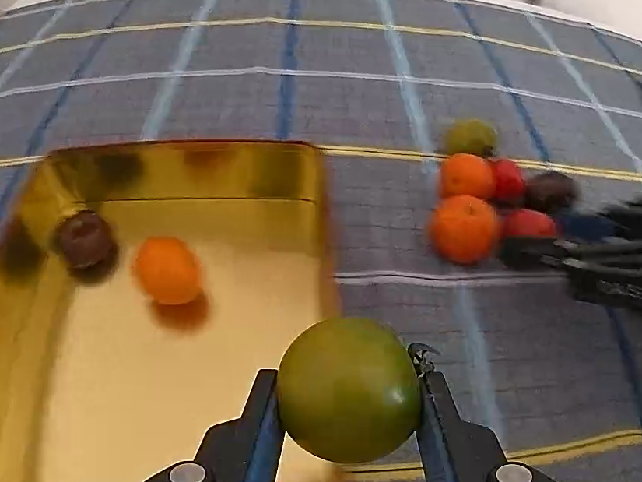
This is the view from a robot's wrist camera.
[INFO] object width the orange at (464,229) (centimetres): 4.0
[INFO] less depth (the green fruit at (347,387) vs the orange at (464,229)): green fruit
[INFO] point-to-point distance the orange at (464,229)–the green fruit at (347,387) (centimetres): 17.5
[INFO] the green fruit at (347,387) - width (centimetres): 3.5
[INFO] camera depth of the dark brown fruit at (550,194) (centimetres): 29.7
